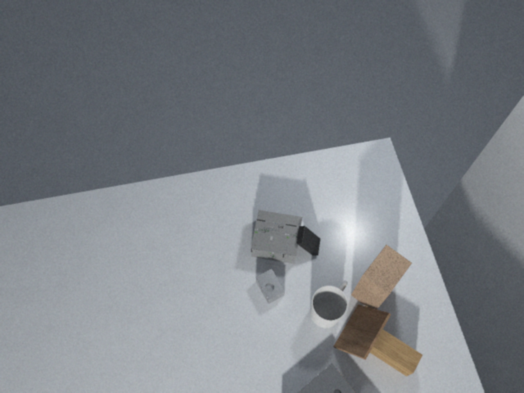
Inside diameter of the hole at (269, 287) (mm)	21 millimetres
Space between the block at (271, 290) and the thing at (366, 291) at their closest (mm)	151 millimetres
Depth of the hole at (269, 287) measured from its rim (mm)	7 millimetres
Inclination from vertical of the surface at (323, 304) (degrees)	90 deg
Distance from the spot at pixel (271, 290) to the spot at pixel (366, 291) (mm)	209 millimetres
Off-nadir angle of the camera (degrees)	26 deg
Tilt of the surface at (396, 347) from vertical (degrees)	90 deg
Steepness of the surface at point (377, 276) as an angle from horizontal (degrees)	0 deg
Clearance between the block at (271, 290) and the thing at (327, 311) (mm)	63 millimetres
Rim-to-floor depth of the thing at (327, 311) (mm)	82 millimetres
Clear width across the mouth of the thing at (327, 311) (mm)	71 millimetres
